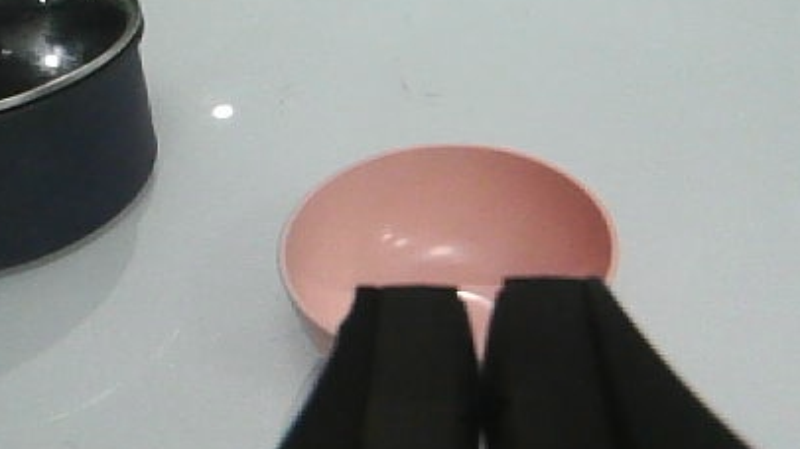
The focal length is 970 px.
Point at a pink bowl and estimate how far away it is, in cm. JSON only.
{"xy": [448, 227], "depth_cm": 44.0}
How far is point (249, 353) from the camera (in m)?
0.411
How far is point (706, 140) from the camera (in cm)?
54.9
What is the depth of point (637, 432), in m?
0.078
